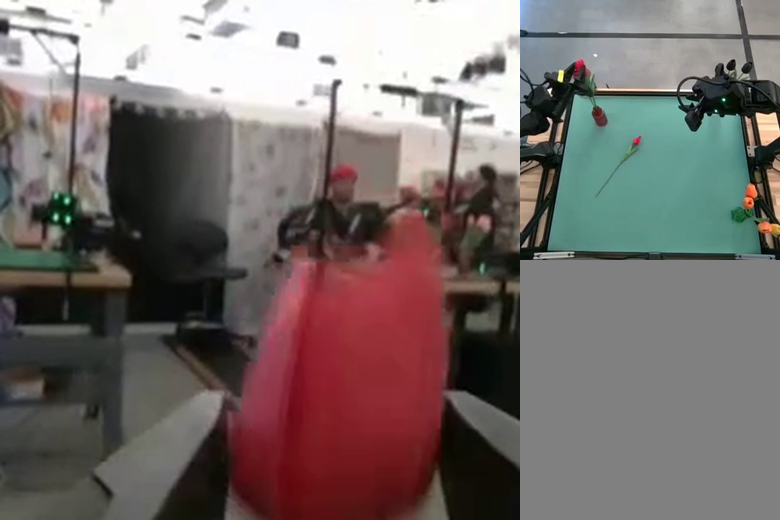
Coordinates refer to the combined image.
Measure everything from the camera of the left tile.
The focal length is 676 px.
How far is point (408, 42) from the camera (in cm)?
539.0
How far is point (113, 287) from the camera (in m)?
2.882
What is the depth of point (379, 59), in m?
5.443
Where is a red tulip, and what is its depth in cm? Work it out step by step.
Position in the image: (337, 398)
Edges: (250, 365), (444, 391)
Apparent size = √((444 − 250)² + (391 − 365)²) = 196 px
True size ≈ 2.9 cm
Depth = focal length × true size / apparent size = 676 × 2.9 / 196 = 10.0 cm
